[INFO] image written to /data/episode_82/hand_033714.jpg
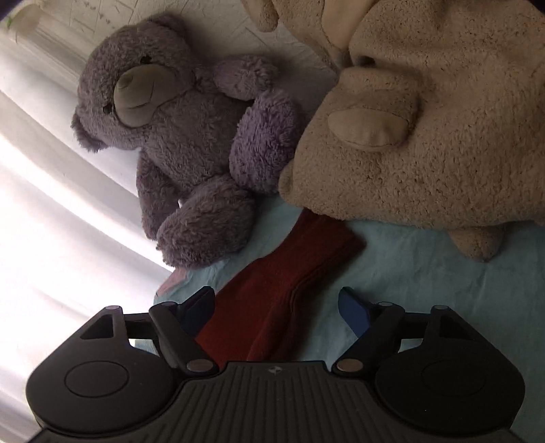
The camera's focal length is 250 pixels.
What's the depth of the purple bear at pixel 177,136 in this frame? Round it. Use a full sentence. From the lens, the purple bear at pixel 177,136 is about 31 cm away.
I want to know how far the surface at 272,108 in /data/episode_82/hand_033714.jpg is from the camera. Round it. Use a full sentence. The image puts the surface at 272,108 in /data/episode_82/hand_033714.jpg at a depth of 25 cm.
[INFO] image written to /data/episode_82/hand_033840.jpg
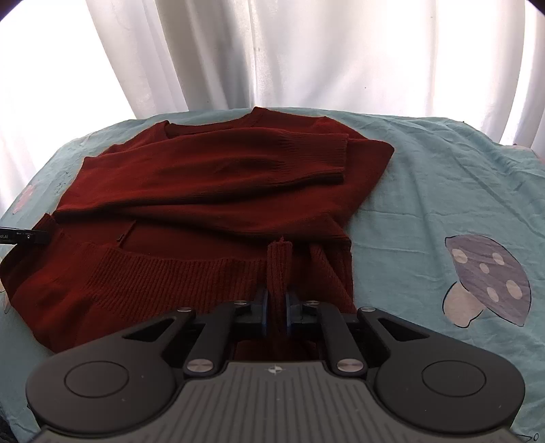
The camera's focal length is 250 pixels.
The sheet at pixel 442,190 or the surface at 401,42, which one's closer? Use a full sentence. Between the surface at 401,42 and the sheet at pixel 442,190, the one that comes first in depth is the sheet at pixel 442,190.
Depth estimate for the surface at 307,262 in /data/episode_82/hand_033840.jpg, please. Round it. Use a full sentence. From the lens, the surface at 307,262 in /data/episode_82/hand_033840.jpg is about 19 cm away.
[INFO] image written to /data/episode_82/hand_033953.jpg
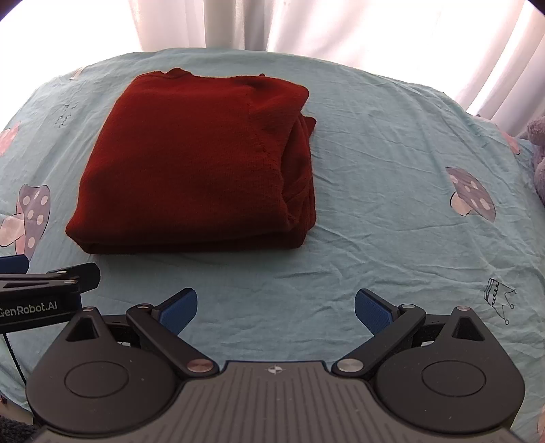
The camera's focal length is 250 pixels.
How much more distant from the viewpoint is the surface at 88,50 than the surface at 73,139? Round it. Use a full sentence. Relative to the surface at 73,139, the surface at 88,50 is further back by 12 cm.
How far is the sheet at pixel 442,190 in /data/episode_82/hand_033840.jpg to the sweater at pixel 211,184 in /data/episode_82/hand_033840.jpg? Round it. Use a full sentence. In the real scene, the sheet at pixel 442,190 in /data/episode_82/hand_033840.jpg and the sweater at pixel 211,184 in /data/episode_82/hand_033840.jpg are separated by 23 cm, point to point.
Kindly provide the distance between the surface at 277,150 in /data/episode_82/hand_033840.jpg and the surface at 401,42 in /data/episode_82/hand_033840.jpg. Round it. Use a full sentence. Between the surface at 277,150 in /data/episode_82/hand_033840.jpg and the surface at 401,42 in /data/episode_82/hand_033840.jpg, the distance is 32 cm.
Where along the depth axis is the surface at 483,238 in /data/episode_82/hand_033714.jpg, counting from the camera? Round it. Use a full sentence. The camera is separated from the surface at 483,238 in /data/episode_82/hand_033714.jpg by 10 cm.
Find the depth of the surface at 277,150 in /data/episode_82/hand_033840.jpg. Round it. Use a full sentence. Relative to the camera, the surface at 277,150 in /data/episode_82/hand_033840.jpg sits at a depth of 27 cm.
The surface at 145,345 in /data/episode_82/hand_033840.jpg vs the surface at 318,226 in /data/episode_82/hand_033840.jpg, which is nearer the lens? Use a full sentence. The nearer to the camera, of the surface at 145,345 in /data/episode_82/hand_033840.jpg and the surface at 318,226 in /data/episode_82/hand_033840.jpg, is the surface at 145,345 in /data/episode_82/hand_033840.jpg.
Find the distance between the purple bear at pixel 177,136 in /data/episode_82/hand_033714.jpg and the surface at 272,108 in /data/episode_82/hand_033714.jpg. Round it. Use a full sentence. The purple bear at pixel 177,136 in /data/episode_82/hand_033714.jpg and the surface at 272,108 in /data/episode_82/hand_033714.jpg are 14 cm apart.
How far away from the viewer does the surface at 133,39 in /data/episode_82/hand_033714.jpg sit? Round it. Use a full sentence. The depth of the surface at 133,39 in /data/episode_82/hand_033714.jpg is 22 cm.
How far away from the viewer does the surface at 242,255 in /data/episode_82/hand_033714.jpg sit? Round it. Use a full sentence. By my estimate, the surface at 242,255 in /data/episode_82/hand_033714.jpg is 28 cm from the camera.
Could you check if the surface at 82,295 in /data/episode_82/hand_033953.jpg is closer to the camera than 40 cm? yes
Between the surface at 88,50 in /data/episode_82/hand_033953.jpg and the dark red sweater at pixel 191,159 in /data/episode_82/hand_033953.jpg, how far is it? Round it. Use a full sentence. In the real scene, the dark red sweater at pixel 191,159 in /data/episode_82/hand_033953.jpg and the surface at 88,50 in /data/episode_82/hand_033953.jpg are separated by 66 cm, point to point.
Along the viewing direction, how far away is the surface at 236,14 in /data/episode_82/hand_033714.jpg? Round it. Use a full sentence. The surface at 236,14 in /data/episode_82/hand_033714.jpg lies at roughly 22 cm from the camera.
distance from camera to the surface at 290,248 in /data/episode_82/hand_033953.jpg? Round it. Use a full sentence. The range from the camera to the surface at 290,248 in /data/episode_82/hand_033953.jpg is 24 cm.
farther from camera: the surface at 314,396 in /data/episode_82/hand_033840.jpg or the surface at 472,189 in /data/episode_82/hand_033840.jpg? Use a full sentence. Comparing the surface at 314,396 in /data/episode_82/hand_033840.jpg with the surface at 472,189 in /data/episode_82/hand_033840.jpg, the object at greater depth is the surface at 472,189 in /data/episode_82/hand_033840.jpg.
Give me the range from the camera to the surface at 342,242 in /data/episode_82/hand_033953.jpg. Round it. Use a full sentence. The surface at 342,242 in /data/episode_82/hand_033953.jpg is at a depth of 25 cm.
